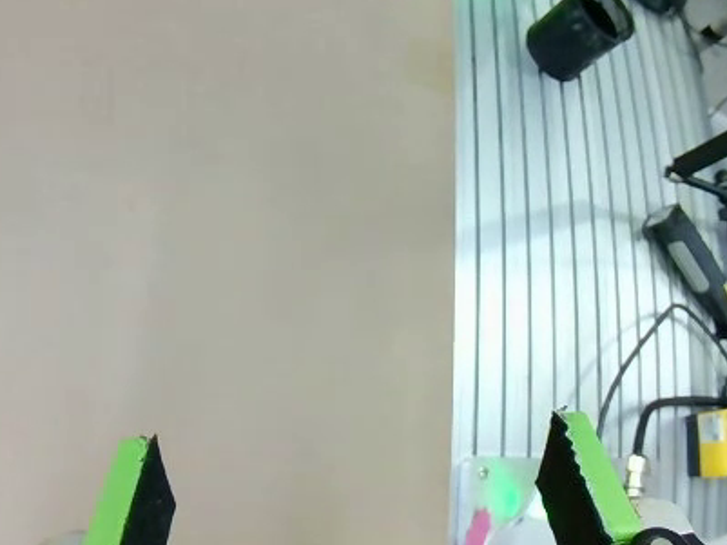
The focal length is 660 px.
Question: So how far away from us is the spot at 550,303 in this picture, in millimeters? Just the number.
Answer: 647

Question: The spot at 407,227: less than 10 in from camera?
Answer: No

